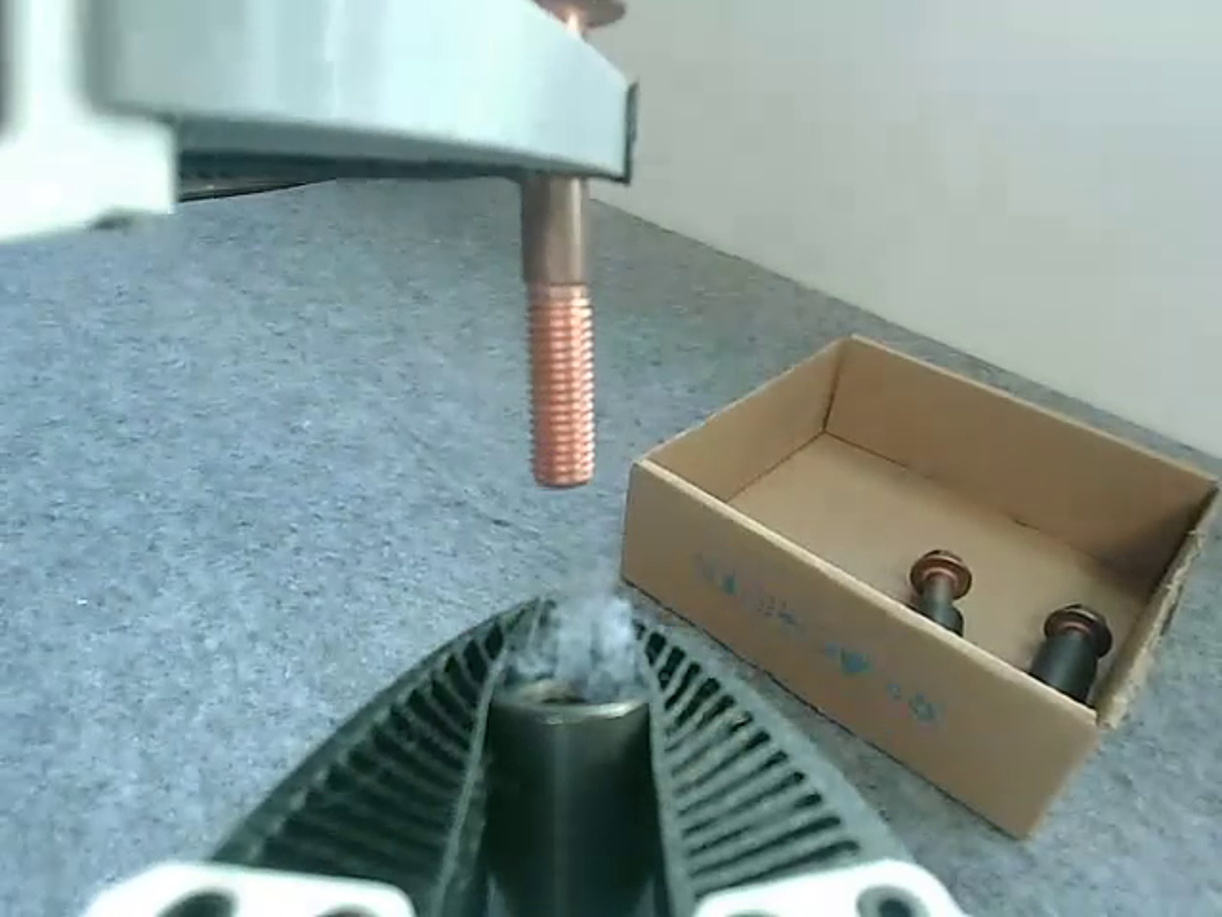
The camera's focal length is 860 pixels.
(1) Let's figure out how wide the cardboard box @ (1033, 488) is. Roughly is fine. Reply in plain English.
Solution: The cardboard box @ (1033, 488) is roughly 15 cm across.
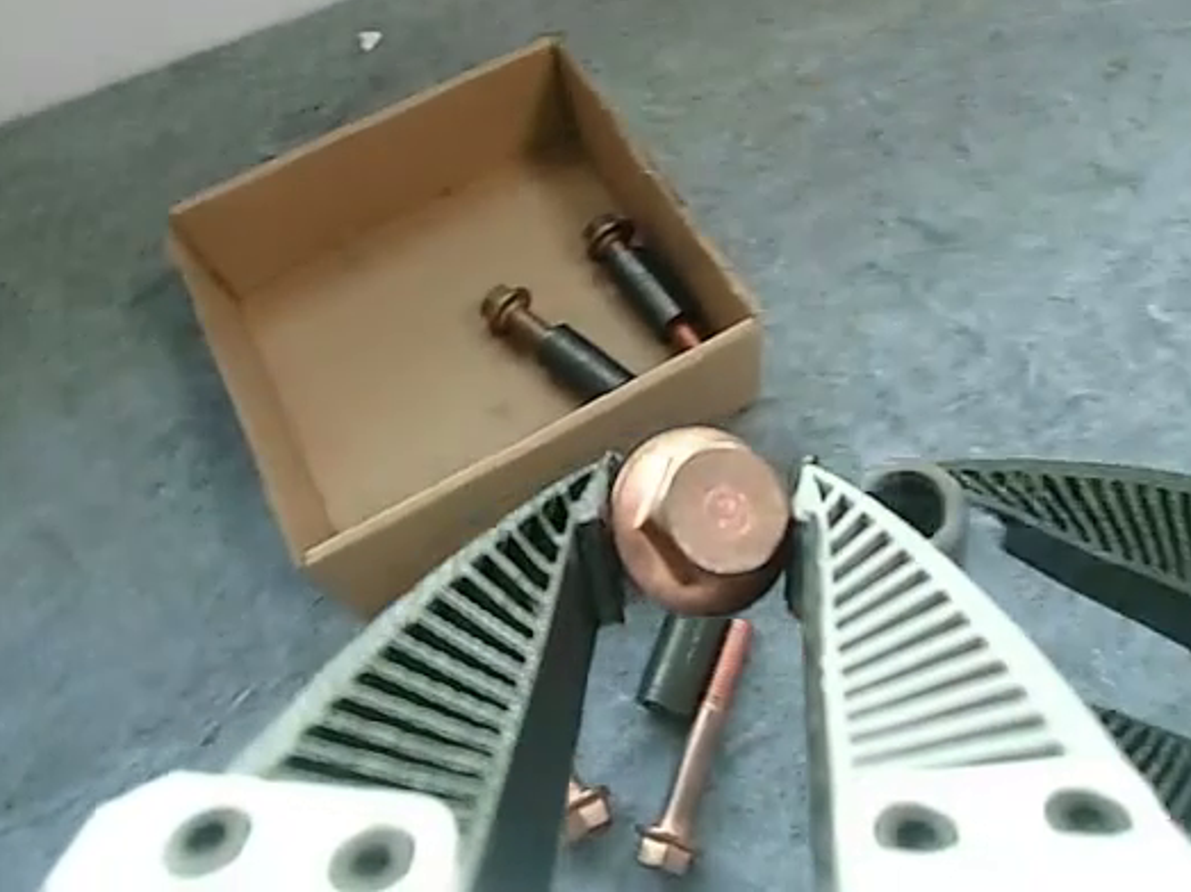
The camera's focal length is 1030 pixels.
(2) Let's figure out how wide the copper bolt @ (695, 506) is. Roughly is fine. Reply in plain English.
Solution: The copper bolt @ (695, 506) is roughly 2 cm across.
